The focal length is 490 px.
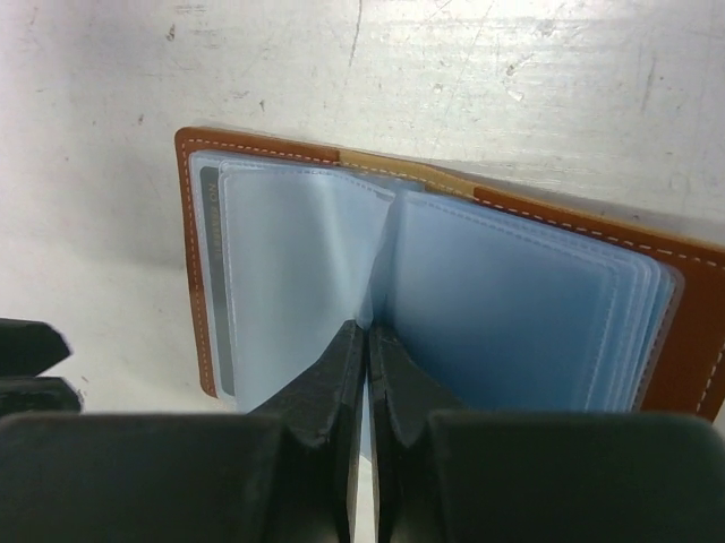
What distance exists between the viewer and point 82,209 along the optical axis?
20.8cm

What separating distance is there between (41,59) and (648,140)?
0.205m

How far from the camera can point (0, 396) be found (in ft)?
0.407

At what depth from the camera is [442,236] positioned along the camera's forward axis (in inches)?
4.91

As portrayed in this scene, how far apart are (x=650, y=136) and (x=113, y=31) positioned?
0.534ft

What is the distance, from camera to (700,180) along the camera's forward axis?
3.86 inches

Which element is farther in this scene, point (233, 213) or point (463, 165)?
point (233, 213)

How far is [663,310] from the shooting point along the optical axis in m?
0.104

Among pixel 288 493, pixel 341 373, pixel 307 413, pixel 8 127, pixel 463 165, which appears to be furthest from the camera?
pixel 8 127

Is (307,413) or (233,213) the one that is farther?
(233,213)

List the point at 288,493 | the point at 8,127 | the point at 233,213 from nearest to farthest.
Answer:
the point at 288,493
the point at 233,213
the point at 8,127

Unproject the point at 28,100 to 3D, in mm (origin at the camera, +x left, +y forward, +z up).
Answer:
(133, 198, 69)

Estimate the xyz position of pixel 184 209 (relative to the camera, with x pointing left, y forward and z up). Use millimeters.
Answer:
(63, 175, 22)

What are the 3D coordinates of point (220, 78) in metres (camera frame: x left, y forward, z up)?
(0.043, 0.148, 0.058)

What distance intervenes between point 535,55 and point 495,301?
5.7cm

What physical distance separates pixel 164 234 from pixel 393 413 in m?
0.140

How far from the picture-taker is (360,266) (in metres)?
0.140

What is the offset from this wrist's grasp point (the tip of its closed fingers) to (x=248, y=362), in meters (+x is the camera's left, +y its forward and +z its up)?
(0.043, 0.034, -0.016)

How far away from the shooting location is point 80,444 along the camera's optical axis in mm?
33

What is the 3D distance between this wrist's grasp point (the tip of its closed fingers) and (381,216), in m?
0.037

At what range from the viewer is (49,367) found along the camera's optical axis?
0.164 meters

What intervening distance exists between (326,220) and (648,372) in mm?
91

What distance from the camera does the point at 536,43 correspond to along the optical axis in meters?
0.104

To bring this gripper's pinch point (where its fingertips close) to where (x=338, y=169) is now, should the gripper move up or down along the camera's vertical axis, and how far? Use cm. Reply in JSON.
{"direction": "up", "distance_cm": 4.7}

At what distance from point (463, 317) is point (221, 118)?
96 mm

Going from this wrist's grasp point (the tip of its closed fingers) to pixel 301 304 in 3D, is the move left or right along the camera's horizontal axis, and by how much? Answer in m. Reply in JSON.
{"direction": "left", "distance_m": 0.020}

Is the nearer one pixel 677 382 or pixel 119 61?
pixel 677 382
